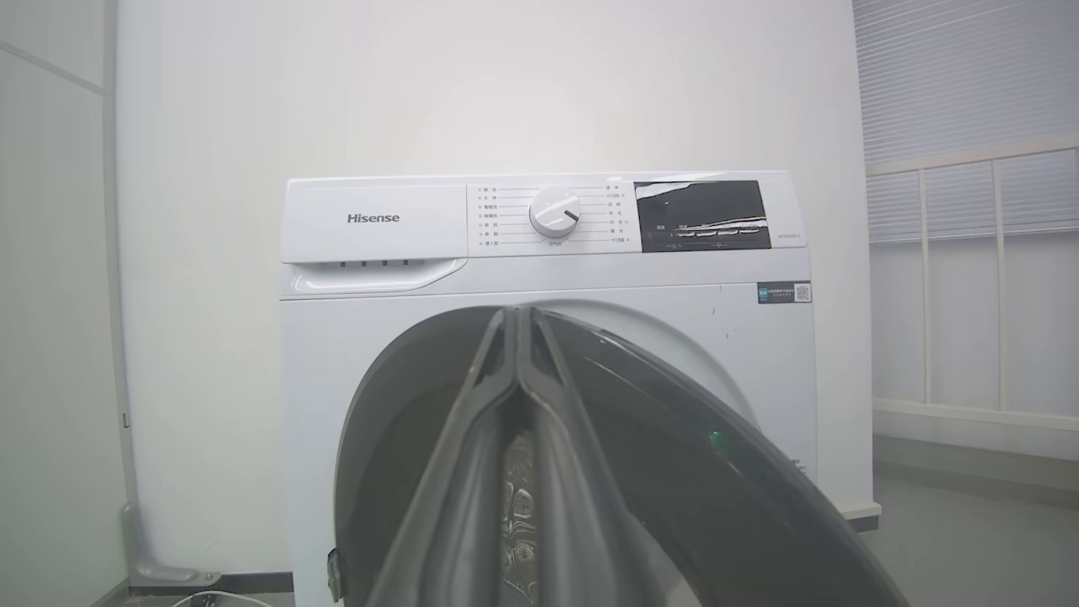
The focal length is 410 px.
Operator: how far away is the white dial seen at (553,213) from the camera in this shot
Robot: Looks like 44.3 centimeters.
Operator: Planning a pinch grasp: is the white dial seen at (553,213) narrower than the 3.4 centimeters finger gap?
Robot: no
